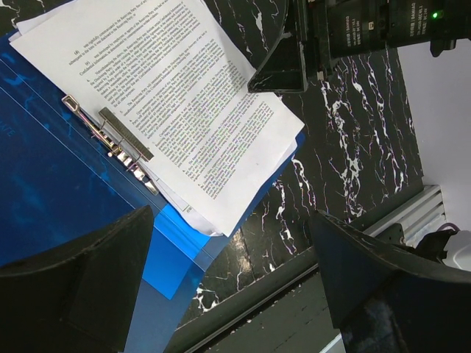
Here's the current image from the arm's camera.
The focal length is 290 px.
> What's the remaining forward stroke to the blue folder seen at column 64, row 190, in cm? A rough figure will do.
9
> What lateral offset do the fingertips have to make up to be aligned with the blue folder seen at column 64, row 190, in cm? A rough figure will do. Count left as positive.
17
